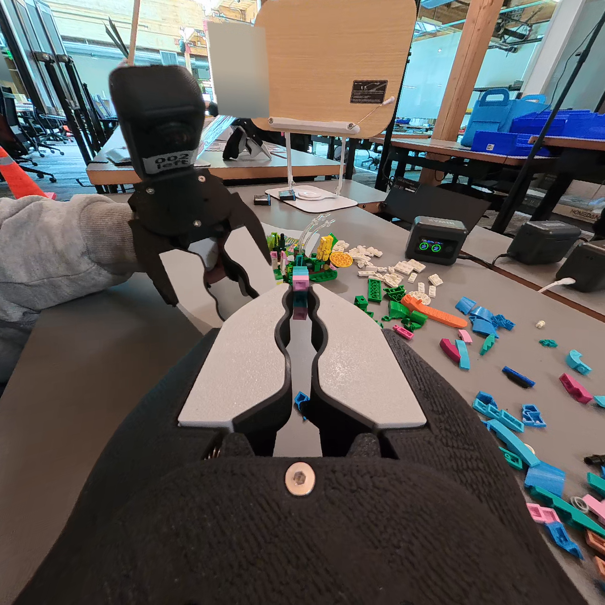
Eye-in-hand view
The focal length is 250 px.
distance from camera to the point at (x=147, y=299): 298mm.
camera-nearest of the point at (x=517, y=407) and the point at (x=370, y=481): The point at (x=370, y=481).
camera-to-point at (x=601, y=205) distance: 2751mm.
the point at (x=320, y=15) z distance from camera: 510mm.
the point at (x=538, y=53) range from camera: 2661mm.
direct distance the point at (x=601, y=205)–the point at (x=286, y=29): 3982mm.
